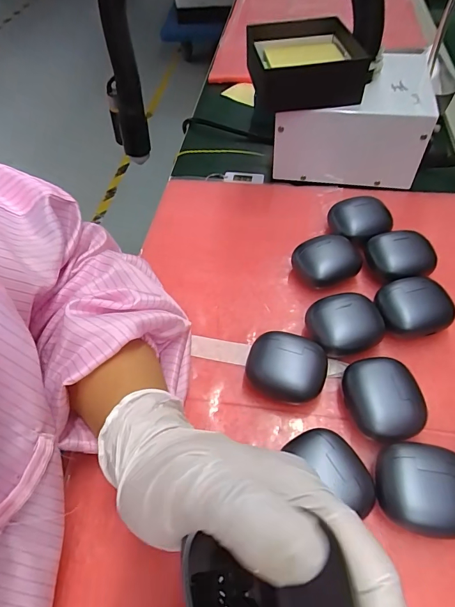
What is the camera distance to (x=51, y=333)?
244mm

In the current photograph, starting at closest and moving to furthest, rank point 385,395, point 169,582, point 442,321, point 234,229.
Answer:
point 169,582
point 385,395
point 442,321
point 234,229

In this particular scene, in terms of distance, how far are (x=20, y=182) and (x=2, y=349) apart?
14.2cm

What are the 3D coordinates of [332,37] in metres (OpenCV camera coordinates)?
(0.110, -0.279, 0.400)

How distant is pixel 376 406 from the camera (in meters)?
0.255

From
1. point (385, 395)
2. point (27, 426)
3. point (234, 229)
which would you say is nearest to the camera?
point (27, 426)

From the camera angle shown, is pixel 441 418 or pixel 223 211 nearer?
pixel 441 418

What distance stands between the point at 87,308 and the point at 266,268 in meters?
0.183

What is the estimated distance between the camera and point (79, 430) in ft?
0.798

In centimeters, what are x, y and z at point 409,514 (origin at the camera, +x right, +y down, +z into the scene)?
(10.5, 12.2, 22.1)

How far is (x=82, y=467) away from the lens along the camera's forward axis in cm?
25.4

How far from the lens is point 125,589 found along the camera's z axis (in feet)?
0.739

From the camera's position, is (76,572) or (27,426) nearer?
(27,426)

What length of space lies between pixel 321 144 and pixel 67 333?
31.3cm

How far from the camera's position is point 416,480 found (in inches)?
8.81

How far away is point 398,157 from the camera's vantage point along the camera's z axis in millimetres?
388

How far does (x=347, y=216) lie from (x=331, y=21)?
20.5 centimetres

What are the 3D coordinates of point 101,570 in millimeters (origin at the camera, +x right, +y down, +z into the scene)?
(-76, 162, 231)

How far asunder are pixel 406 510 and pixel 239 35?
0.802m

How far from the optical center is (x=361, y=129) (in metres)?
0.373

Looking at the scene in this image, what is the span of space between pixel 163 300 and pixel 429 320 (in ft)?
0.666

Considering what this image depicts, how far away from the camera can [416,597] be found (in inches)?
8.35

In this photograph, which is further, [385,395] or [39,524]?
[385,395]
